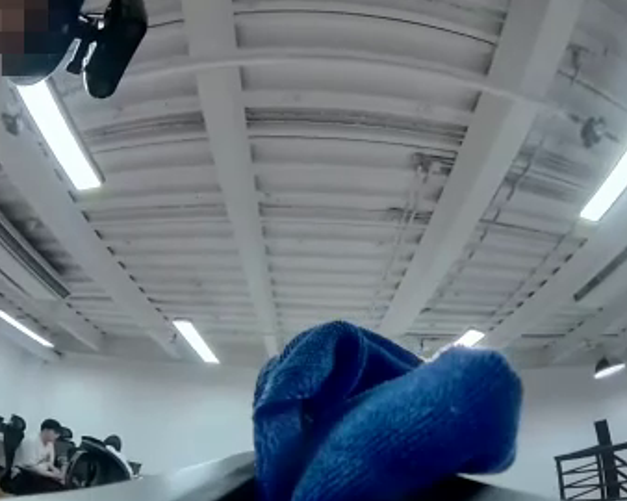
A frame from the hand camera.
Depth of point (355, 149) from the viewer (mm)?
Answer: 1825mm
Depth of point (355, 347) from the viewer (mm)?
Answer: 89mm
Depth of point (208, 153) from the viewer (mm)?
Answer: 1870mm
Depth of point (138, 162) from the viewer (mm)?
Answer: 1878mm
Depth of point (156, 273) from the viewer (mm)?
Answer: 2830mm
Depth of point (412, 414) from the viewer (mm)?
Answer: 63mm
